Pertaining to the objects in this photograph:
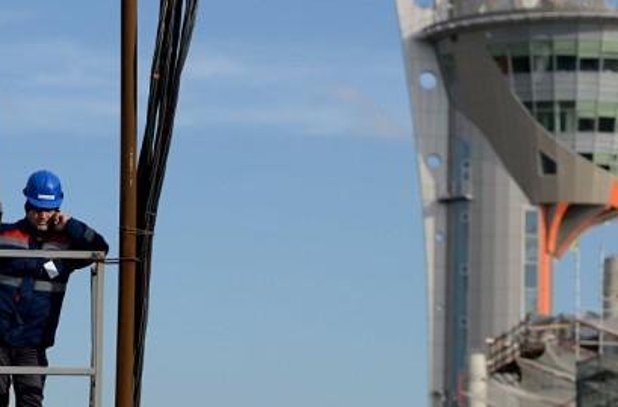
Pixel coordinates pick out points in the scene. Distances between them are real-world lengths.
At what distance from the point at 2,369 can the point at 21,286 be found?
741 millimetres

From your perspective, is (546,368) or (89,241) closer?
(89,241)

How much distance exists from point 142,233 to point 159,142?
0.67m

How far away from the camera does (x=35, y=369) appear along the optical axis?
12.5 m

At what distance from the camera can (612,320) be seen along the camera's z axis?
5938cm

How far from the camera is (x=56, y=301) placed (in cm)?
1316

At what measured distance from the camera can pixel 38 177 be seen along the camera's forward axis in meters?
13.0

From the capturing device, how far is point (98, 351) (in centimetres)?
1246

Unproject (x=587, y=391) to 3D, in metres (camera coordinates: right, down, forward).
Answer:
(6.47, 4.36, 48.05)

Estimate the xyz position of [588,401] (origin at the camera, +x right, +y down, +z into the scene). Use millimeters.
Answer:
(6507, 4607, 48047)

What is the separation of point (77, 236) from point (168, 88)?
1.33 meters

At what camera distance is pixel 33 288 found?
13047mm

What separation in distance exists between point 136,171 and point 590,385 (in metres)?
35.7

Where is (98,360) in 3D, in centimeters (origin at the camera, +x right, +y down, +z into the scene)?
(-126, 95, 1244)

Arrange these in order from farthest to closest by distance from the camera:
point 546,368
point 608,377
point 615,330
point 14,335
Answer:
point 546,368 → point 615,330 → point 608,377 → point 14,335

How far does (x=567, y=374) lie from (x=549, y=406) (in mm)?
3267

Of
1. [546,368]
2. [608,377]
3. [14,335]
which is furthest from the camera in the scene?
[546,368]

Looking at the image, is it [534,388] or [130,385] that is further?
[534,388]

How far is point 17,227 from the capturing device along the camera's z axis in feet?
43.2

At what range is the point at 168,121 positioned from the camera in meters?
13.8

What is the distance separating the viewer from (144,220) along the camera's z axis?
1362 centimetres

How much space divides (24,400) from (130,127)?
1.89 m

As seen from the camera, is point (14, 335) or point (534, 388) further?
point (534, 388)
